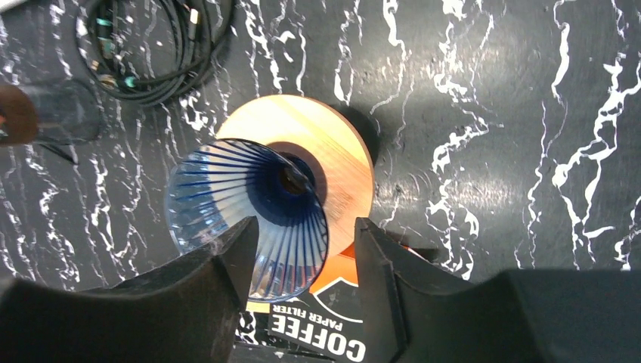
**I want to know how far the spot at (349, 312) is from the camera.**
~34.5 centimetres

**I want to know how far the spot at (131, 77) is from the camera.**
~38.7 centimetres

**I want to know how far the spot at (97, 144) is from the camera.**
~46.0 centimetres

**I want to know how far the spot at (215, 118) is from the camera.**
~39.3 centimetres

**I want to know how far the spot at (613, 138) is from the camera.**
~28.2 centimetres

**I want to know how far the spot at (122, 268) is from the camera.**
~51.2 centimetres

